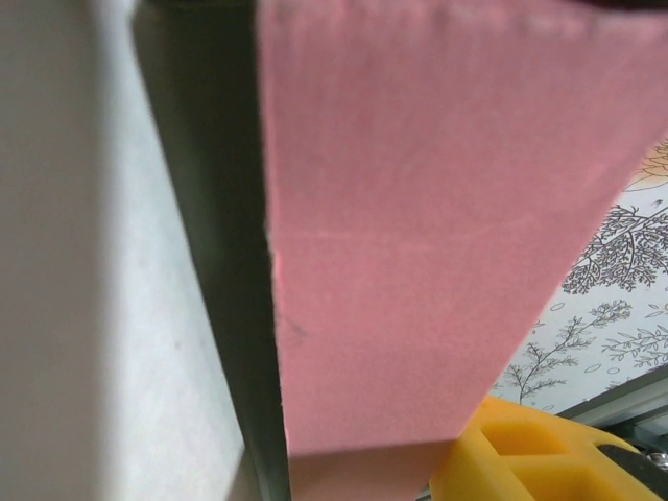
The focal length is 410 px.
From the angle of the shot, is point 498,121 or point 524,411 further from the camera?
point 524,411

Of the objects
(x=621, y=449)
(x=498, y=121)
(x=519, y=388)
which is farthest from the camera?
(x=519, y=388)

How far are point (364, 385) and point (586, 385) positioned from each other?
10.34 inches

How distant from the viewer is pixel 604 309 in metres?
0.212

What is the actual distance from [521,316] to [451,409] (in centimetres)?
2.1

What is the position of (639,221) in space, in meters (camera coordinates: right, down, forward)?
(0.130, -0.012, 0.173)

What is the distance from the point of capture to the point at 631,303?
205 millimetres

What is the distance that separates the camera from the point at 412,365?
0.058 m

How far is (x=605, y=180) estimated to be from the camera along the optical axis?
0.041 meters

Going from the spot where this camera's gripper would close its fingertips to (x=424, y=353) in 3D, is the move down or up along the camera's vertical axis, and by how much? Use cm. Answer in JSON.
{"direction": "up", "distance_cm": 2.1}

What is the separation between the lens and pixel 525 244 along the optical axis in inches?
1.83

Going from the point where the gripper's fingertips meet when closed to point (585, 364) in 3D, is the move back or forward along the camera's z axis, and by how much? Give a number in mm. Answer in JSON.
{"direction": "forward", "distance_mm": 153}

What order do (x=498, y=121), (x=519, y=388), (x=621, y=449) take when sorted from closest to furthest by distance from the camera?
(x=498, y=121) → (x=621, y=449) → (x=519, y=388)

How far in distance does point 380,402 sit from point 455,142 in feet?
0.139

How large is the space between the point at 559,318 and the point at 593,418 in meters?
0.115

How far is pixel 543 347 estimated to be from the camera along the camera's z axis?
243 mm

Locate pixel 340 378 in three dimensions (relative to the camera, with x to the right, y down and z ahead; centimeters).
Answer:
(0.1, 1.8, 5.9)

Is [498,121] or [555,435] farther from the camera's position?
[555,435]

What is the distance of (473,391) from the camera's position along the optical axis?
0.207 feet

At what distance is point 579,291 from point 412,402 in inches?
7.17

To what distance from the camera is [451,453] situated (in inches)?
2.69

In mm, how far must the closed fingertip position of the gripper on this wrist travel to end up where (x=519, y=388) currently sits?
230

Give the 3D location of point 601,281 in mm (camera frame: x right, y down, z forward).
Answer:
(131, 15, 199)

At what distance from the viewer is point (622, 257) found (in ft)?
0.614

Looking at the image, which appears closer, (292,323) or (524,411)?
(292,323)

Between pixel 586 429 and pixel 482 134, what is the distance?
0.191 feet

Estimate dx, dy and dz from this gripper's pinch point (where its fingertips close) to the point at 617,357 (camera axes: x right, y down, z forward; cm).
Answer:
(16.3, 2.7, 14.3)
